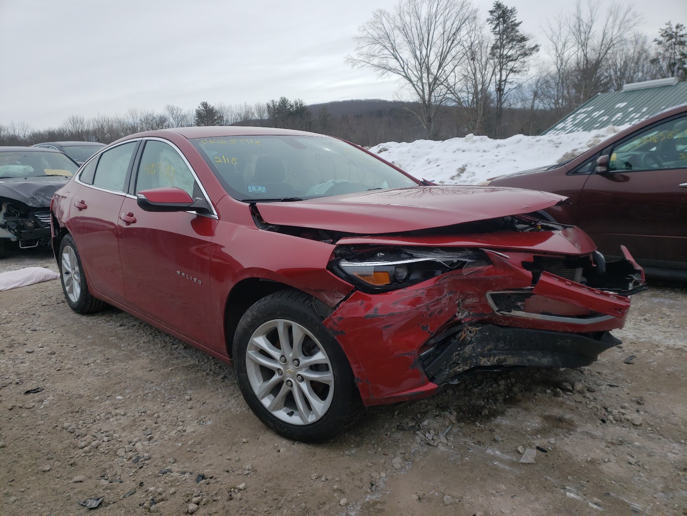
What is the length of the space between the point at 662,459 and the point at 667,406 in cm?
52

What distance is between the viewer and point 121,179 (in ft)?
11.7

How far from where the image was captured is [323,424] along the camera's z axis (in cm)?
214

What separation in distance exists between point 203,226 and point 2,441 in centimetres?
149

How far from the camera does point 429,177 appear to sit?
13.6 metres

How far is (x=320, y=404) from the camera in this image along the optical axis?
216cm

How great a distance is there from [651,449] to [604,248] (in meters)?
2.64

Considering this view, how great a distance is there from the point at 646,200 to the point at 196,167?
3.72 metres

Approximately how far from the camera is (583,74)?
1411 inches

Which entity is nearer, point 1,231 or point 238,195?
point 238,195

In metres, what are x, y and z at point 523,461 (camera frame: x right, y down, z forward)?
(0.78, 0.88, 2.05)

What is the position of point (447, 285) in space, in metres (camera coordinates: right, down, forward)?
(0.42, 0.11, 1.91)

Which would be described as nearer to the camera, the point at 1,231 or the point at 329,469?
the point at 329,469

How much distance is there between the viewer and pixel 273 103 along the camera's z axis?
1625 inches

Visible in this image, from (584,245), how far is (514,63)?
134 ft

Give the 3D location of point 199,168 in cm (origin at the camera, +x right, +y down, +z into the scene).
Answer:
(-85, -53, 279)

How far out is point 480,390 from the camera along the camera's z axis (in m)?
2.64

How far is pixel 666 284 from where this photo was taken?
4.54m

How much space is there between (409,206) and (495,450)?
1173 mm

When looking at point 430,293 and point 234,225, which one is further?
point 234,225

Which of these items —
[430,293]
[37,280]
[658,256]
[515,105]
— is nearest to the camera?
[430,293]

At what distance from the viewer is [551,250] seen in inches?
82.6

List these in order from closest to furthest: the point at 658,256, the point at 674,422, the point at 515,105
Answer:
the point at 674,422 → the point at 658,256 → the point at 515,105
